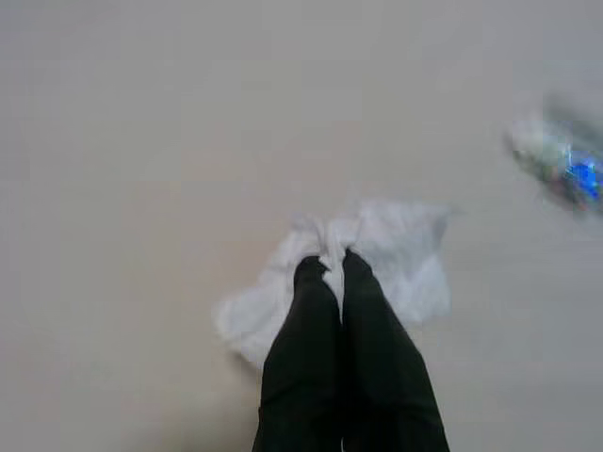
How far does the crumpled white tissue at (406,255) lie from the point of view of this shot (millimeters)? about 117 millimeters
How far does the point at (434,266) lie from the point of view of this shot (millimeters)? about 128 millimeters
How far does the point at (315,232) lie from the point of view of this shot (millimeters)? about 112 millimeters
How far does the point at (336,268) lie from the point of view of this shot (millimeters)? about 89 millimeters
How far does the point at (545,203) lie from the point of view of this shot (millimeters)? about 169 millimeters
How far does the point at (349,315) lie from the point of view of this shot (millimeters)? about 73 millimeters
